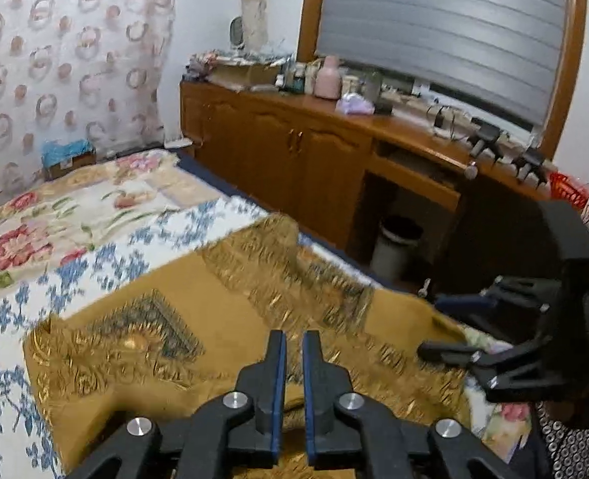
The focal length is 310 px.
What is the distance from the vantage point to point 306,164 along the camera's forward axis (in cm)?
147.5

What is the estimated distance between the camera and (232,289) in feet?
1.072

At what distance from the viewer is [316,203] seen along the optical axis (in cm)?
152.8

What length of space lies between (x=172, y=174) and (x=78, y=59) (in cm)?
115.6

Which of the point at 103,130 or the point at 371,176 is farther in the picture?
the point at 103,130

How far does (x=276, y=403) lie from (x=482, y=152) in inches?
52.58

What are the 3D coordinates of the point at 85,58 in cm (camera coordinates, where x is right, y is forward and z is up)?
(-124.8, 133.1, 113.0)

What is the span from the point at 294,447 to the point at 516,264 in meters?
0.772

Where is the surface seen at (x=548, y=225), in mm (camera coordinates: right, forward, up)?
(620, 575, 49)

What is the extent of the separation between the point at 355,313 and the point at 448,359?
11.1cm

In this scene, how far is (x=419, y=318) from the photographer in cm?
28.4

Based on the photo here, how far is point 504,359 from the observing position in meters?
0.170

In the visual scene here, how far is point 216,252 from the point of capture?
0.373 m

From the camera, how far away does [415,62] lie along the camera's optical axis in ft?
4.388

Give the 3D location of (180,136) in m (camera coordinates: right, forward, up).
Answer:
(-0.846, 2.133, 0.780)

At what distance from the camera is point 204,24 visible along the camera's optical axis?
1.791 metres

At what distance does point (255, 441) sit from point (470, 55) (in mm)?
1653

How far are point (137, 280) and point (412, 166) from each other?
1133 millimetres

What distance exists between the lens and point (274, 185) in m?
1.683

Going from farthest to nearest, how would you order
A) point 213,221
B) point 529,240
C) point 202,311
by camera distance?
point 529,240
point 213,221
point 202,311

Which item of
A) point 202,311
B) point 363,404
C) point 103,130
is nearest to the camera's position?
point 363,404

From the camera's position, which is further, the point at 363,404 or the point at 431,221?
the point at 431,221

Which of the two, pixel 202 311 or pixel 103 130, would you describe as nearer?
pixel 202 311
